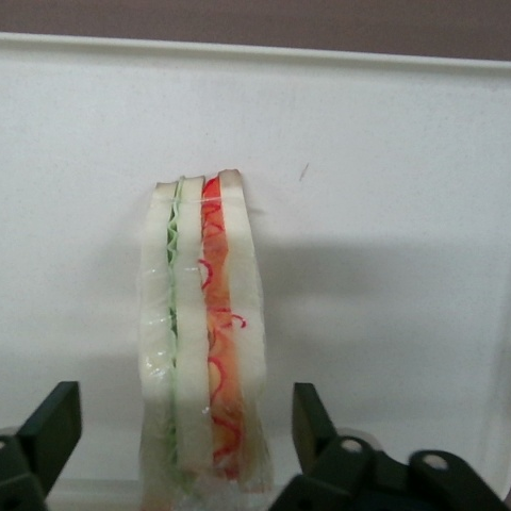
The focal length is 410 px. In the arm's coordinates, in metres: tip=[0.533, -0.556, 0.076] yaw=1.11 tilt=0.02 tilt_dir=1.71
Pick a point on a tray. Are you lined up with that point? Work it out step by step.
Tray: at (400, 176)
Going straight down, the gripper lands at: (189, 393)
Offset right in the picture ≈ 0.111 m
Offset up in the picture ≈ 0.086 m
Picture right, in the arm's axes = (cos(yaw), sin(yaw)) = (cos(1.11), sin(1.11)) = (0.445, 0.896)
Picture up, in the arm's axes = (-sin(yaw), cos(yaw)) = (-0.896, 0.445)
Move = offset right × picture right + offset up × picture up = 0.111 × (0.445, 0.896) + 0.086 × (-0.896, 0.445) = (-0.028, 0.138) m
New position = tip + move = (0.533, -0.556) + (-0.028, 0.138) = (0.505, -0.418) m
Distance to move = √((-0.028)² + 0.138²) = 0.141 m
Lined up (within 0.02 m)? 0.141 ≥ 0.02, so no
